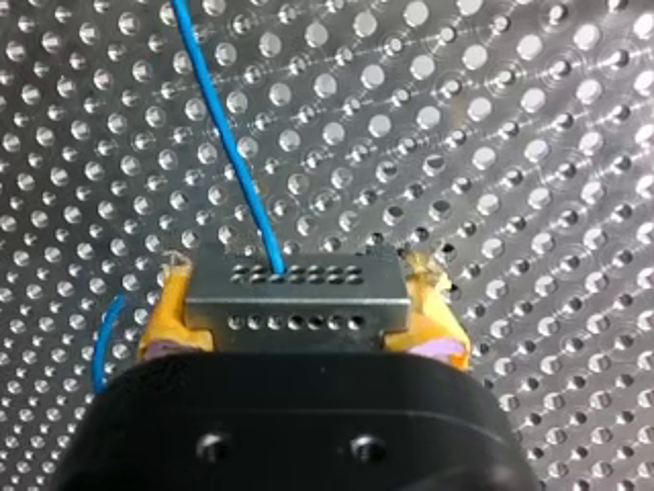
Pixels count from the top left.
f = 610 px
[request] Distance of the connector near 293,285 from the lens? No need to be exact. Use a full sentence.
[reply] In camera coordinates, the connector near 293,285 has a depth of 5in.
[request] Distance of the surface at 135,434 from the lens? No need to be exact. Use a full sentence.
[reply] In camera coordinates, the surface at 135,434 has a depth of 3in.
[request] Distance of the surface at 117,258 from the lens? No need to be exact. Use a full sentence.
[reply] In camera coordinates, the surface at 117,258 has a depth of 12in.
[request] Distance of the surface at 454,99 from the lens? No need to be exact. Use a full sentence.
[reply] In camera coordinates, the surface at 454,99 has a depth of 10in.
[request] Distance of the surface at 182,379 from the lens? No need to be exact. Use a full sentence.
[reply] In camera coordinates, the surface at 182,379 has a depth of 3in.
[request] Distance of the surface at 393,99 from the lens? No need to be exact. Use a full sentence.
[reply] In camera coordinates, the surface at 393,99 has a depth of 10in.
